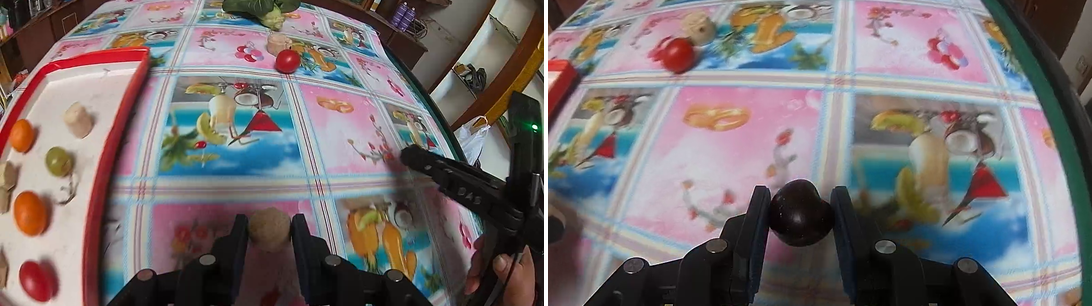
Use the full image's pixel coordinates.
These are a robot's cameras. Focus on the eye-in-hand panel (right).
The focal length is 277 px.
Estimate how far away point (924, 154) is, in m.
0.162
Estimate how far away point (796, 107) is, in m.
0.196
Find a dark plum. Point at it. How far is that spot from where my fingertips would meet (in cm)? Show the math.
Where the fingertips would meet: pixel (799, 197), depth: about 12.9 cm
Dark plum: pixel (800, 218), depth: about 10.4 cm
Forward = object depth - fingertip depth = 10.4 - 12.9 = -2.5 cm
Right of the fingertips: about 0.0 cm
Down from the fingertips: about 0.1 cm
Straight-line distance = sqrt(forward^2 + right^2 + down^2) = sqrt((-2.5)^2 + 0.0^2 + 0.1^2) = 2.5 cm
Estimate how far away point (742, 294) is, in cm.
6.4
